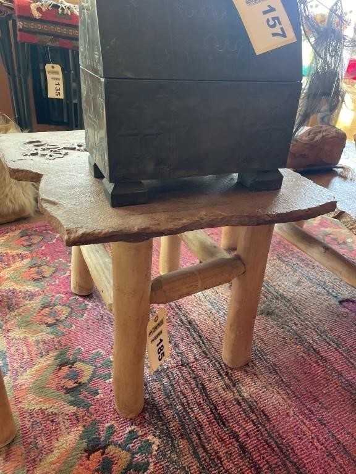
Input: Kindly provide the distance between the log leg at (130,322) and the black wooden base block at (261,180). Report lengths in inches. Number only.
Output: 14.1
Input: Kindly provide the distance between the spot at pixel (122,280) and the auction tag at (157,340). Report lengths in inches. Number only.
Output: 7.0
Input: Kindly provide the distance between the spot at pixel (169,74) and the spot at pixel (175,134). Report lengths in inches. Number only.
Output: 3.9
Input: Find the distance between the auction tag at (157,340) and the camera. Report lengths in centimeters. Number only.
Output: 105.7
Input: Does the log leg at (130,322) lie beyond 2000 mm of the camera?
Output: no
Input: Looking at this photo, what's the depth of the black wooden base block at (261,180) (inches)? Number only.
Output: 39.5
